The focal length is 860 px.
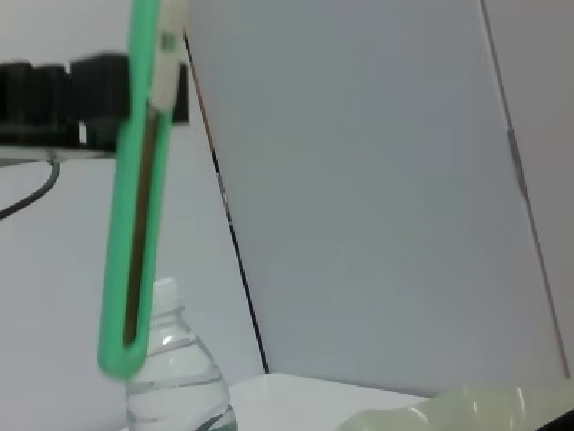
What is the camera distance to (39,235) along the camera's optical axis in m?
0.86

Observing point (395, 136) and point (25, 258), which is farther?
point (25, 258)

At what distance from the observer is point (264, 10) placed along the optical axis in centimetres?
81.9

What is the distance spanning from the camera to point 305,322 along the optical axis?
0.89m

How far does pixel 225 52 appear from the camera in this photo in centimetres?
88.9

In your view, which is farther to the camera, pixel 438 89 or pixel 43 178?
pixel 43 178

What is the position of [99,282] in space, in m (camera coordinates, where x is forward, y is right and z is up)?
(0.890, -0.194, -0.070)

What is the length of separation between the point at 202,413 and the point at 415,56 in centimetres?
33.5

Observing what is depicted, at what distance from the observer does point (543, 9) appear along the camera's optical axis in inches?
22.51

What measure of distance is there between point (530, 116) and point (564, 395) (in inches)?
7.48

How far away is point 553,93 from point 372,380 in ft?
1.14

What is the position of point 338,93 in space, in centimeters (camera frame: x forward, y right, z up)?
(76.0, 4.5, 10.7)

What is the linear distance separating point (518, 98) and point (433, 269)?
0.17 meters

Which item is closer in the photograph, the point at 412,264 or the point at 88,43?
the point at 412,264

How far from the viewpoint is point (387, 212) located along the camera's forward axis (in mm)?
746

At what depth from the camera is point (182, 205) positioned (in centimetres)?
94.0

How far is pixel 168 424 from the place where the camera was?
1.568 ft

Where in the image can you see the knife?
[138,181]
